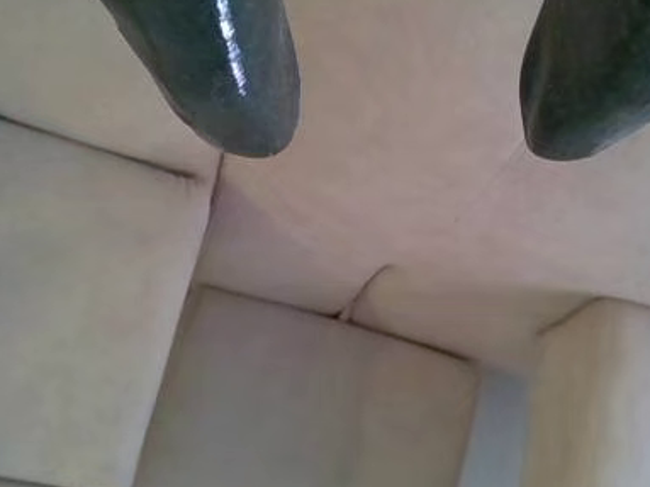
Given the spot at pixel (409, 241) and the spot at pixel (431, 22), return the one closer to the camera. the spot at pixel (431, 22)
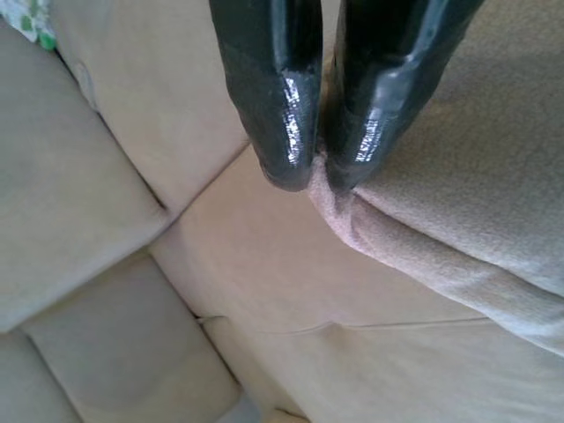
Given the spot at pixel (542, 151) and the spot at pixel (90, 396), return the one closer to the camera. the spot at pixel (542, 151)
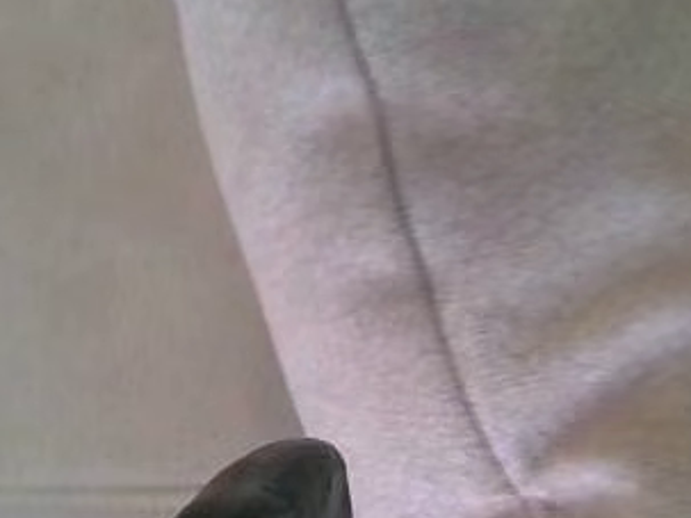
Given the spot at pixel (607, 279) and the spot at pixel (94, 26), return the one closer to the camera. the spot at pixel (607, 279)
